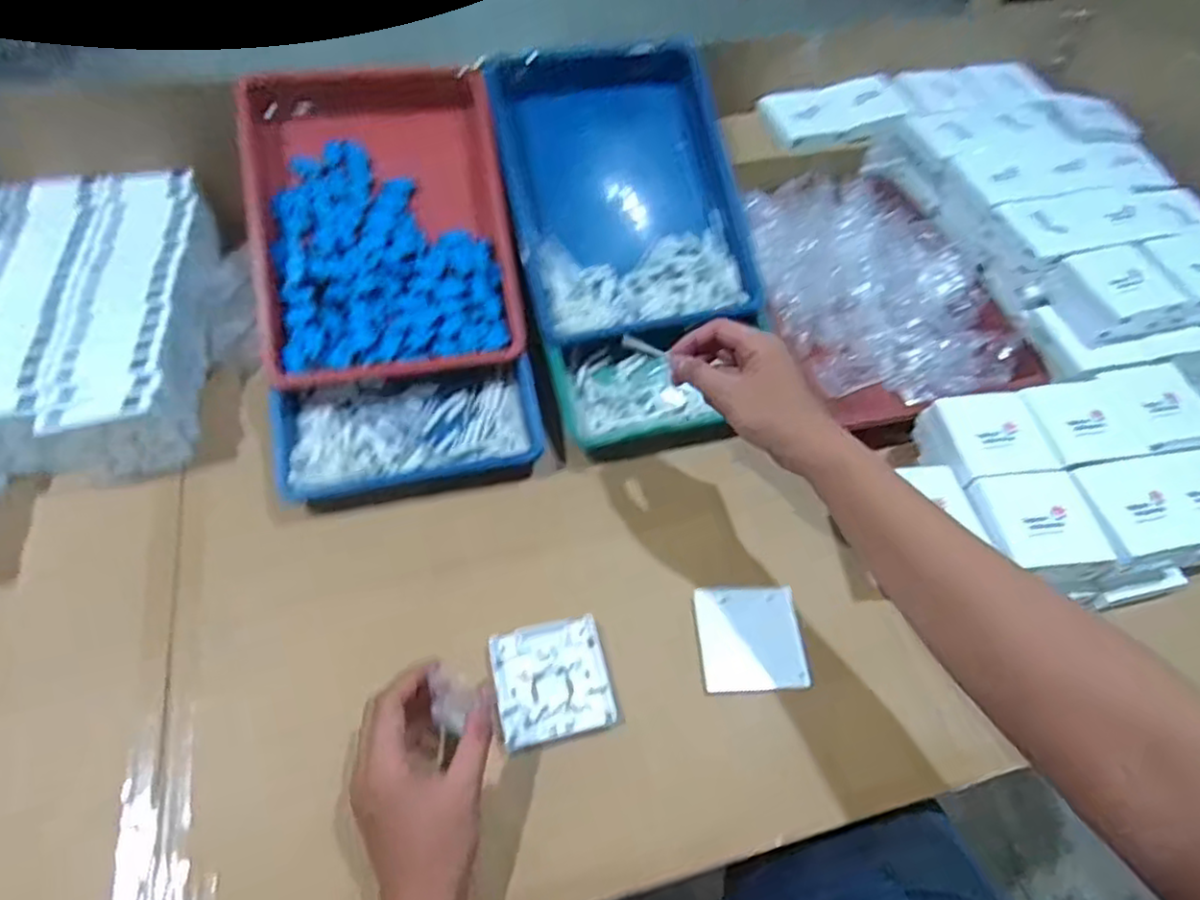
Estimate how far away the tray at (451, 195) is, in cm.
66.5
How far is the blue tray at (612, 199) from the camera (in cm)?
72.8
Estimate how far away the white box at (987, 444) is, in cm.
63.0
